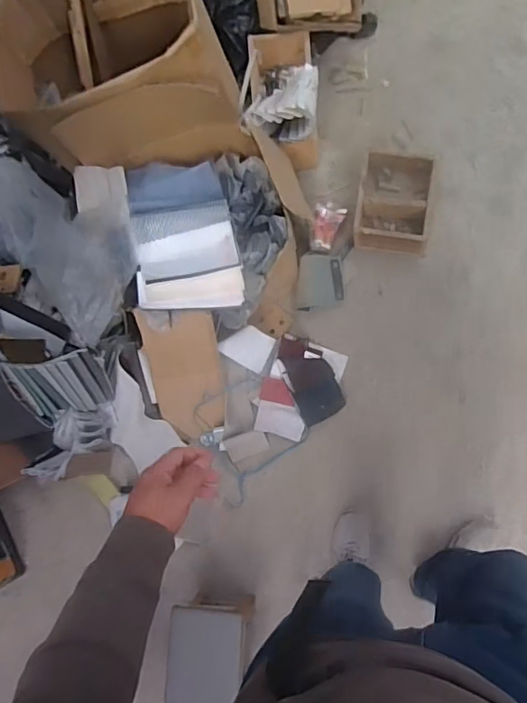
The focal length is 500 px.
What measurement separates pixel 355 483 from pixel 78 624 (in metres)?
1.021

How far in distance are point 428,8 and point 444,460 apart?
4.553 ft

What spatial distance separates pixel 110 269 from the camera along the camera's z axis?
128.0 centimetres

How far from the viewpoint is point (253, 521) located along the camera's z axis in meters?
1.426

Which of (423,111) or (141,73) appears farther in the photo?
(423,111)

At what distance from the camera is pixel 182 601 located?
135.3 cm

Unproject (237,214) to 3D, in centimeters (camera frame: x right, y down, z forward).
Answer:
(-6.0, -36.5, 146.6)

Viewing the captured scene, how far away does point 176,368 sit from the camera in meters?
1.407

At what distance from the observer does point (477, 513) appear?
126.6 cm

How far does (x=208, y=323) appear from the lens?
1.396m

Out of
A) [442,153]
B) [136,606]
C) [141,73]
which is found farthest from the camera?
[442,153]

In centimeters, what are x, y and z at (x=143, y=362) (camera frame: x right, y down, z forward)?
(-31.8, 4.3, 143.1)

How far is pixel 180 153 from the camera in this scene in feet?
4.855

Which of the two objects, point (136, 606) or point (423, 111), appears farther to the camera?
point (423, 111)

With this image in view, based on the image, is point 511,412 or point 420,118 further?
point 420,118

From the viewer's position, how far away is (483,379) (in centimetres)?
137.1

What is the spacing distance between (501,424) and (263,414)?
672 mm

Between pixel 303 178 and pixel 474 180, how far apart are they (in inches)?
20.18

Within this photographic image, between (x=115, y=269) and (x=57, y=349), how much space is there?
0.277 meters

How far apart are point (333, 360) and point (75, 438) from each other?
753mm

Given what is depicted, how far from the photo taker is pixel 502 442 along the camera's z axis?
1.320m

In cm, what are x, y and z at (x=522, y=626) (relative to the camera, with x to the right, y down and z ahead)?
(32.4, 34.6, 56.4)

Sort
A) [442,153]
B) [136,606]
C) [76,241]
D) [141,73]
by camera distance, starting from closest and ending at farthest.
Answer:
[136,606] < [141,73] < [76,241] < [442,153]
